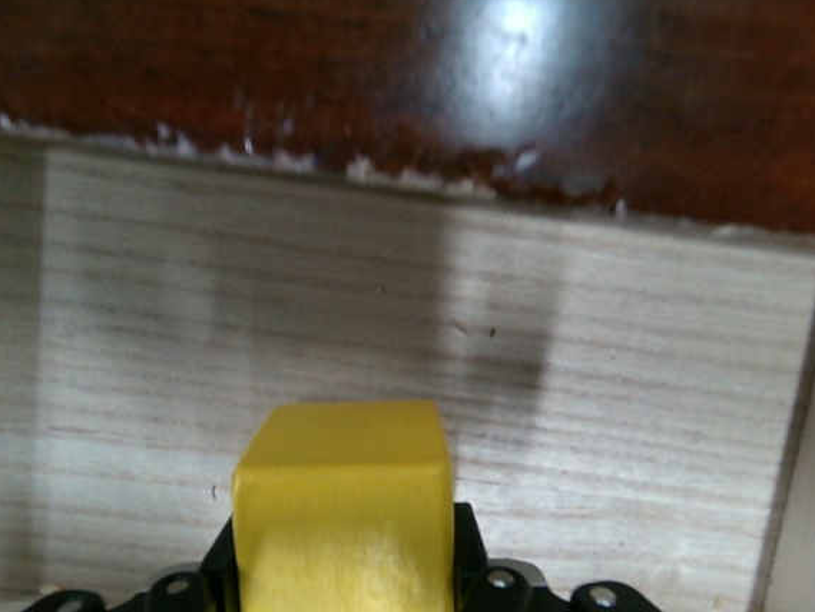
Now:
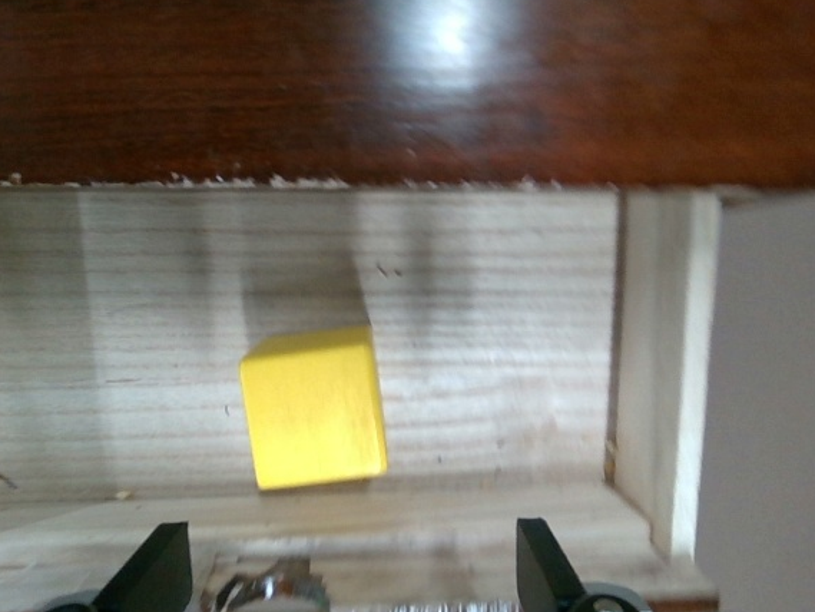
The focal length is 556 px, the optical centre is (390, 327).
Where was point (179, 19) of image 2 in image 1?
out of view
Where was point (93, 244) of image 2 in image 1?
[59, 232]
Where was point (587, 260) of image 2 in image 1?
[764, 351]
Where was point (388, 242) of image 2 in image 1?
[481, 288]
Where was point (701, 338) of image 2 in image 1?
out of view
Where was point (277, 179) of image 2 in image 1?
[360, 165]
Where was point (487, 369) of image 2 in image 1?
[594, 486]
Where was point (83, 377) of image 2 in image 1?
[18, 418]
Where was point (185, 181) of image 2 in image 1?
[182, 144]
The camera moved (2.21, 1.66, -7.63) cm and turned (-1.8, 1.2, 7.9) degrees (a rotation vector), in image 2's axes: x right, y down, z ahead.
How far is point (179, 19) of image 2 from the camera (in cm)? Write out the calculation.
Same point in image 1: out of view, so can't triangulate
Depth by eye ≈ 14.9 cm
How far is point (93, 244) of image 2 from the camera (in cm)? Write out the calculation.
Same point in image 1: (59, 232)
Lens distortion: small
With the camera's turn undone = (59, 232) rotated by (1.8, -1.2, -7.9) degrees = (30, 261)
Parallax in x = 30 - 93 = -63 px
Pixels from centre = 30 - 390 = -360 px
Depth = (focal length · move right - pixels from centre · move ahead) / parallax = (556 · 2.21 - (-360) · (-7.63)) / (-63) = (1228.76 - 2746.8) / (-63) = -1518.04 / (-63) = 24.1 cm
